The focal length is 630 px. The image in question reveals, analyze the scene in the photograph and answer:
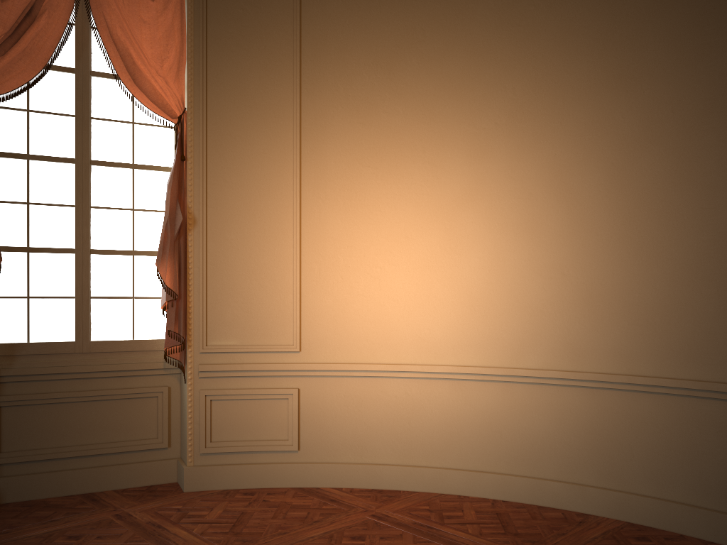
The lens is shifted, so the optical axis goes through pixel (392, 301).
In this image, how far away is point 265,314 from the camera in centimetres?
451

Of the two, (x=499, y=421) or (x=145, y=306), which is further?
(x=145, y=306)

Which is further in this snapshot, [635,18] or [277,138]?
[277,138]

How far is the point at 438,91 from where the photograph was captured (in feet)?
14.4

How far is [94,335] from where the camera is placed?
4402mm

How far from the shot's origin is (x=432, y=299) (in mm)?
4405

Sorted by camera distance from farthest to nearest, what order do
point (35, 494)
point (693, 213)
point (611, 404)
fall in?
point (35, 494) → point (611, 404) → point (693, 213)

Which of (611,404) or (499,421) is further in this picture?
(499,421)

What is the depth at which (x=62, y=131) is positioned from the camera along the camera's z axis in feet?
14.1

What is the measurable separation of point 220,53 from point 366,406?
271 cm

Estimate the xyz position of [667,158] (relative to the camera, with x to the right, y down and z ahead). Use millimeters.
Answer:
(1607, -838, 3688)

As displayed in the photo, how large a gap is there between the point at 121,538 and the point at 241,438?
1111 millimetres

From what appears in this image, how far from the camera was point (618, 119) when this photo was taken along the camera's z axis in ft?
12.7

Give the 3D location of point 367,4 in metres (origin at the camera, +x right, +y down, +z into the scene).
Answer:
(-0.18, -2.12, 4.49)

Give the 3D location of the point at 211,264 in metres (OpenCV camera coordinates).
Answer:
(-1.28, -0.26, 4.45)

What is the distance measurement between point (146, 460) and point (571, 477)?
9.76 feet

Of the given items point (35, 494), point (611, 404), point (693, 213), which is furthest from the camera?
point (35, 494)

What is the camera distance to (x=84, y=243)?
436 cm

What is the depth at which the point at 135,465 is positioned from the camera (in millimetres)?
4494

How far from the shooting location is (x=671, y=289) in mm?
3674

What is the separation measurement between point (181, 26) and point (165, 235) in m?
1.49

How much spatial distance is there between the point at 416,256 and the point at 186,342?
1736mm

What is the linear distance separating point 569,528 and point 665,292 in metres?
1.49
